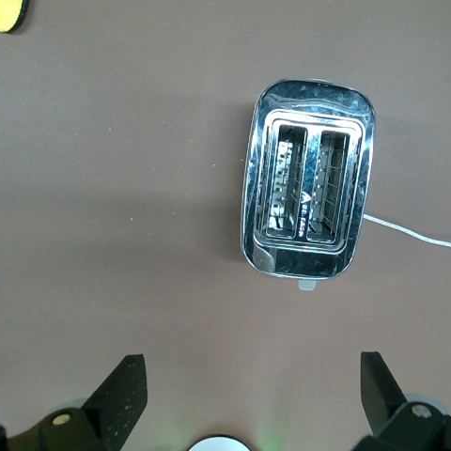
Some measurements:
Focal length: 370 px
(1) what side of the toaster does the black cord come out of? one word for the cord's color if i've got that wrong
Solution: White
(2) Tell me the end-effector-frame translation to the toaster at (308, 202).
Solution: right 5.2 cm, up 5.6 cm, forward 30.0 cm
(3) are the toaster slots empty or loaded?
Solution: Both empty
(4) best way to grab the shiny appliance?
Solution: Grip the outer sides, avoid the cord
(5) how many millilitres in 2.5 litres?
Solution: 2.5 litres is 2500 millilitres.
